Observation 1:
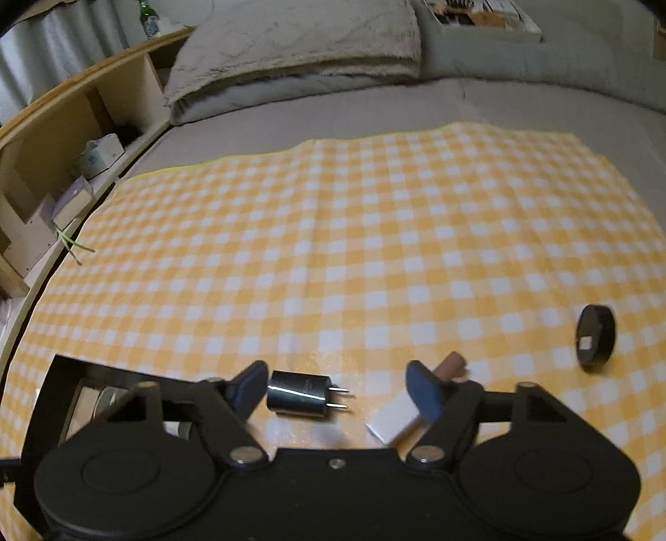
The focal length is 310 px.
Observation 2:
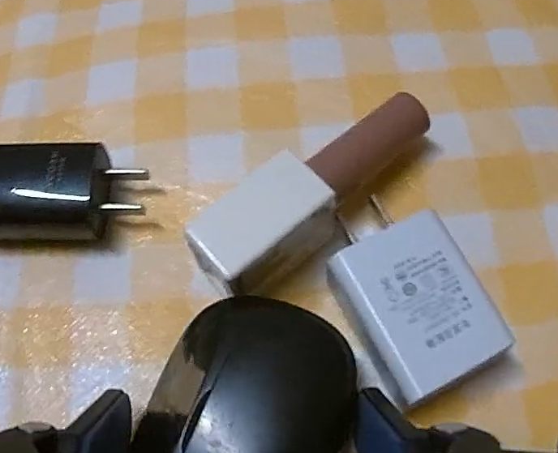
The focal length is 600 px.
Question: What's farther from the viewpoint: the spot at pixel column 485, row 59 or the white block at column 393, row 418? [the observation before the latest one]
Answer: The spot at pixel column 485, row 59.

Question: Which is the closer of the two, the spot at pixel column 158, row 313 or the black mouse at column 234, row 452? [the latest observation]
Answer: The black mouse at column 234, row 452 is closer to the camera.

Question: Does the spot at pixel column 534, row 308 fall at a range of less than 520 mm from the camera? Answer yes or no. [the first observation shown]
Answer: Yes

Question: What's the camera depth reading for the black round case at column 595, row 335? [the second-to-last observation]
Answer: About 171 mm from the camera.

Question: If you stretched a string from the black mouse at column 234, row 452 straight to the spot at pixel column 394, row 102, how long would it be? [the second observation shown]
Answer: It comes to 120 mm.

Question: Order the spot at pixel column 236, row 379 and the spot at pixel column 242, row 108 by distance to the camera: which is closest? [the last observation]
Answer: The spot at pixel column 236, row 379 is nearer.

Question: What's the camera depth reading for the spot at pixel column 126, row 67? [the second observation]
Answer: Somewhere near 225 mm.

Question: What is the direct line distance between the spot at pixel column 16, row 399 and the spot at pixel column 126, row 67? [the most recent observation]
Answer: Roughly 131 mm.

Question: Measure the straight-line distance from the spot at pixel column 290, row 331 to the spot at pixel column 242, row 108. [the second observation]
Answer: Looks like 103 mm.

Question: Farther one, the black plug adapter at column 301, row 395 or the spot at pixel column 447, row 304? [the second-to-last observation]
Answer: The spot at pixel column 447, row 304, I'd say.

